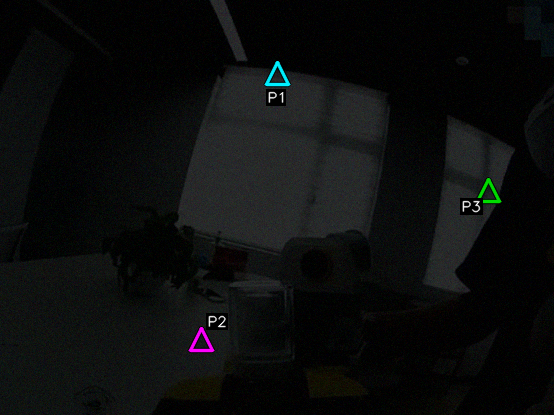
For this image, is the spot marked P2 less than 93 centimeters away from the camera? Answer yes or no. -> Yes.
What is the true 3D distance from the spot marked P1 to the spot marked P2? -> About 266 centimeters.
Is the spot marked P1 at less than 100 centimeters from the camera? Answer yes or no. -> No.
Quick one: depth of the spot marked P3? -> About 235 centimeters.
